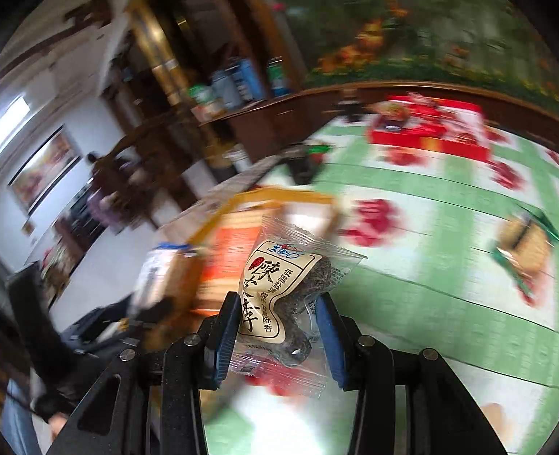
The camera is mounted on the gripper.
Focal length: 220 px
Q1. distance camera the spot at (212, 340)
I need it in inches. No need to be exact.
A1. 3 in

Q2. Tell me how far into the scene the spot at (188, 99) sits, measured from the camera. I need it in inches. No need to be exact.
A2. 68 in

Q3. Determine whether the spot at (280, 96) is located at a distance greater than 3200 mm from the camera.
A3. no

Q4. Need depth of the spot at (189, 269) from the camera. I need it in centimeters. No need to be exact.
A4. 20 cm

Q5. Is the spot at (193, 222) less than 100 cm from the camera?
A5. yes

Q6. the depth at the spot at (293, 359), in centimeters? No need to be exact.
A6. 11 cm

